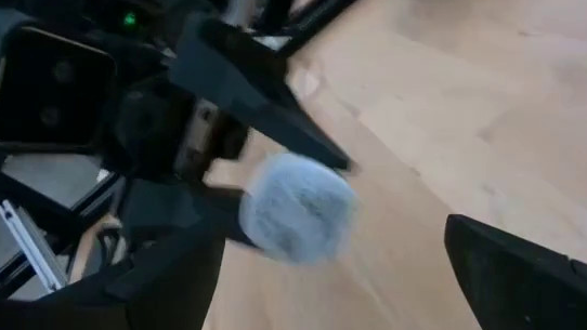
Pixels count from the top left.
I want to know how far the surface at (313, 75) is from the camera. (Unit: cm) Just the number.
41.8
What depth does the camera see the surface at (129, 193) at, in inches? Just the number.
5.7
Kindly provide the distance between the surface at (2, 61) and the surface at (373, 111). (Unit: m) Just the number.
0.256
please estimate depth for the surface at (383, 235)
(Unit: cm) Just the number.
22.6
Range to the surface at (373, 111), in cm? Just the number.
31.0
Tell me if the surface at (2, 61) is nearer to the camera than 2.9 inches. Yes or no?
No.
